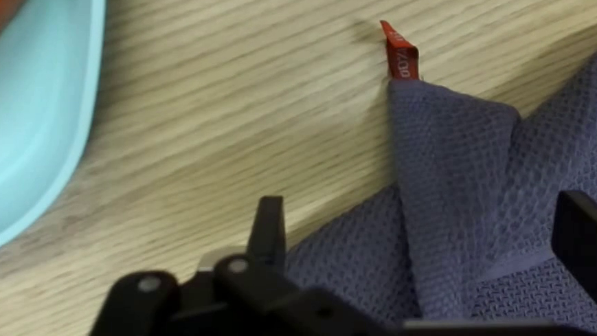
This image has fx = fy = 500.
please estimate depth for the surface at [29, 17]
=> About 0.180 metres
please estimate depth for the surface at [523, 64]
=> About 0.235 metres
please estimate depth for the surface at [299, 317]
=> About 0.089 metres
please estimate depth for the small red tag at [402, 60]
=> About 0.218 metres
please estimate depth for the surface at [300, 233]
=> About 0.225 metres
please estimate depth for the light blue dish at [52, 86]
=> About 0.187 metres
